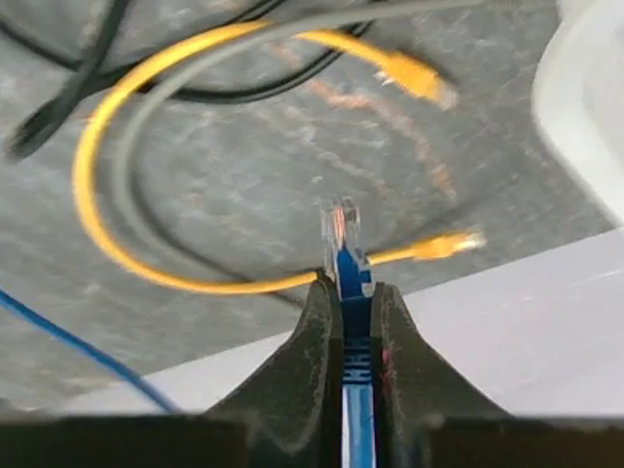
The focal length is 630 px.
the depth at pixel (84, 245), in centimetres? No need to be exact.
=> 35 centimetres
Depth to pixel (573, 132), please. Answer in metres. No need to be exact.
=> 0.18 metres
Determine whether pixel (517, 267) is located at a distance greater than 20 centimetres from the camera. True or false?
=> true
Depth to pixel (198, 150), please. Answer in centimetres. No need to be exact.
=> 31 centimetres
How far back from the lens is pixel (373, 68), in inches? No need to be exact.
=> 11 inches
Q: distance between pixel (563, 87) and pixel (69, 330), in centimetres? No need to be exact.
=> 34 centimetres
